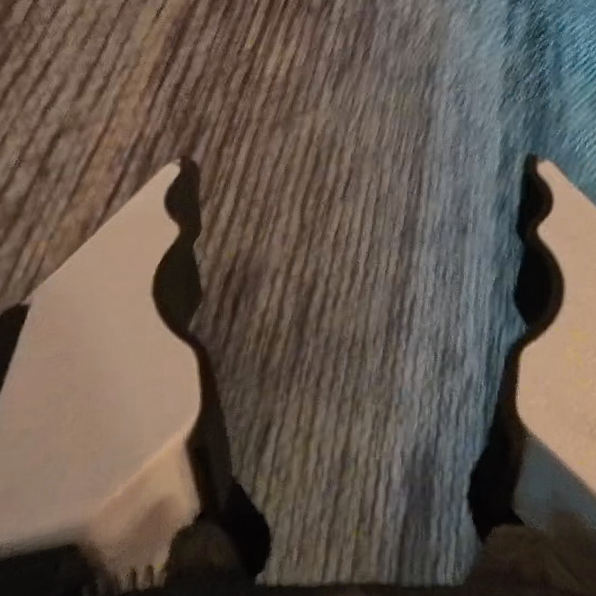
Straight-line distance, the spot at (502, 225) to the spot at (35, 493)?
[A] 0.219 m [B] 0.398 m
[B]
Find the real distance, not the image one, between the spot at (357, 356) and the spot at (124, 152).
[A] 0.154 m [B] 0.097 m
[A]
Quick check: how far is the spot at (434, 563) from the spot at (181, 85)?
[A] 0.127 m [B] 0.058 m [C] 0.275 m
[C]
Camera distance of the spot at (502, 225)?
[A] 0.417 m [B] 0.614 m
[A]
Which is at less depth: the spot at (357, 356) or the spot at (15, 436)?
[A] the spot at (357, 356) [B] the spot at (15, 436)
[B]
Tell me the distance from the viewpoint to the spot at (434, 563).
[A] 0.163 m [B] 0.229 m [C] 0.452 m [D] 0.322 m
[D]
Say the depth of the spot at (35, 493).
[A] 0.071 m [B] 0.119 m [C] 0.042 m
[A]
